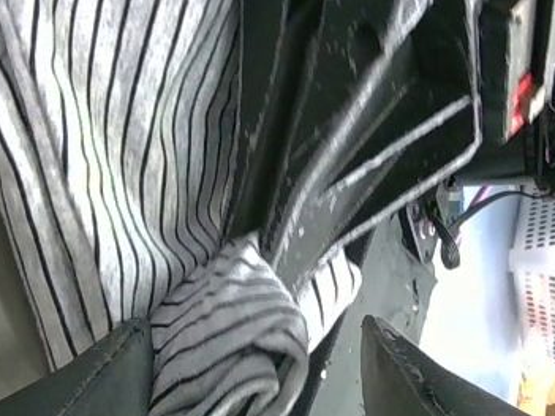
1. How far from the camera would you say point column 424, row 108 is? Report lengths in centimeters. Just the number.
16.2
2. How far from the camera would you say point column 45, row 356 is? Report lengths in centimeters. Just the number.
14.9
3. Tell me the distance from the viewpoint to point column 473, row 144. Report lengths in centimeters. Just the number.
17.5
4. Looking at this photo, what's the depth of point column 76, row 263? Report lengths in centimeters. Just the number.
14.3
